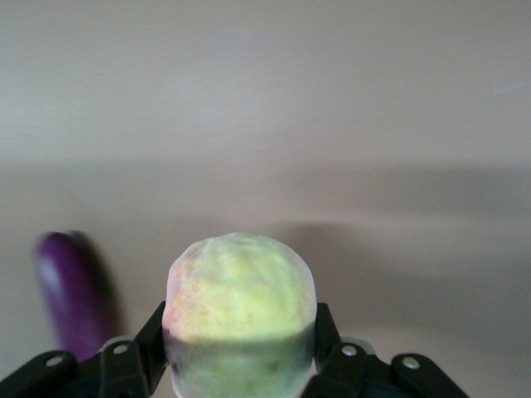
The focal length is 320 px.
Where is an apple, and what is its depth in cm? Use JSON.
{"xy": [238, 318], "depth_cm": 11.4}
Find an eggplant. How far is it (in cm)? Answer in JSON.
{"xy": [76, 286], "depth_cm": 24.3}
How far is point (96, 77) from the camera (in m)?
0.24
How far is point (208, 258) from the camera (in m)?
0.13
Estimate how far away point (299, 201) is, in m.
0.22
